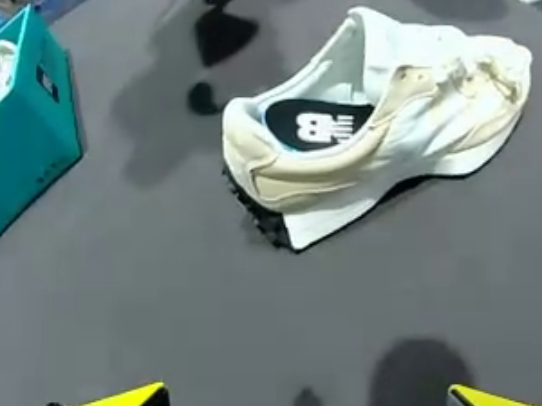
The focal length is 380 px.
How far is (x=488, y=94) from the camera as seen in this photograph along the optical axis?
0.26 m

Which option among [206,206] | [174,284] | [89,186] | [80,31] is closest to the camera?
[174,284]

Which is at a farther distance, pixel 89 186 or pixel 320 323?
pixel 89 186

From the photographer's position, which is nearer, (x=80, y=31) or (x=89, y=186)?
(x=89, y=186)

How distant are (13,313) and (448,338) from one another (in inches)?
17.77

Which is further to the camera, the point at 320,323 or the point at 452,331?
the point at 320,323

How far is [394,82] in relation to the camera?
0.22 meters

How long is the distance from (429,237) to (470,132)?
3.50 inches

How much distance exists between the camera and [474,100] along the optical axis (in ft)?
0.85

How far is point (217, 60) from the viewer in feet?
1.51

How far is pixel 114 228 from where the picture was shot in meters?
0.37

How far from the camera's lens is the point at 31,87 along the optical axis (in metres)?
0.38

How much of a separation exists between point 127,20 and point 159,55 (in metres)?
0.20

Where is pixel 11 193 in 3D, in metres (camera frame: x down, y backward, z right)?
(-0.024, -0.411, -0.336)

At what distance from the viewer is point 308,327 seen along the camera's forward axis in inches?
10.51

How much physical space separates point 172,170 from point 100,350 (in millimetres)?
189

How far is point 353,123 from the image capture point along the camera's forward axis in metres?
0.28

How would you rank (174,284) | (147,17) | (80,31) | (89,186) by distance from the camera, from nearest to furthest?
(174,284) < (89,186) < (147,17) < (80,31)

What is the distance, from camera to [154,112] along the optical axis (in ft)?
1.45

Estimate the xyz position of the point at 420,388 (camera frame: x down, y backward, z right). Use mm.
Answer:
(125, -222, 99)

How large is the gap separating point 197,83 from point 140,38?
8.43 inches

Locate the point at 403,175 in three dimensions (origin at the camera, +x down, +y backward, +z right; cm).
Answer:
(-2.3, -28.7, 10.3)

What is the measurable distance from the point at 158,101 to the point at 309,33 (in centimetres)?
20.2
